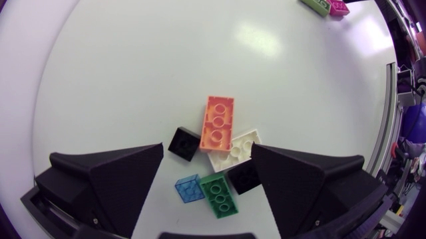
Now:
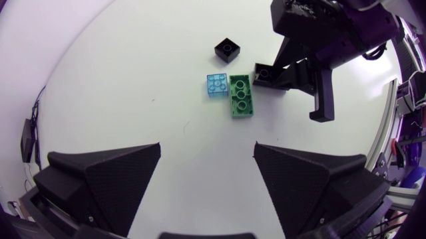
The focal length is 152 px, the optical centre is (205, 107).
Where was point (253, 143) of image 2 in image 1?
[246, 219]
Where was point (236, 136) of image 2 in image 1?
[228, 220]
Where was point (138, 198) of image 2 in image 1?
on the gripper
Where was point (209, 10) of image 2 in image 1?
[139, 65]
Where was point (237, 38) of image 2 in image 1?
[193, 110]
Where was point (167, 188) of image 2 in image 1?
out of view
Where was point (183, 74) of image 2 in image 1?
hidden
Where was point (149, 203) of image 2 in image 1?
out of view
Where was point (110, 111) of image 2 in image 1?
hidden
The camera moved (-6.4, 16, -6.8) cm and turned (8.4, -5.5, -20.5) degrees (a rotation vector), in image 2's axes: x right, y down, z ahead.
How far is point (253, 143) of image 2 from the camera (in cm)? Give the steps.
In image 1: (246, 219)
Lens distortion: too large to triangulate
Depth by eye: about 21.8 cm
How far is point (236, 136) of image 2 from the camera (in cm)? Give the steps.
In image 1: (228, 220)
Lens distortion: too large to triangulate
Depth by eye: about 22.5 cm
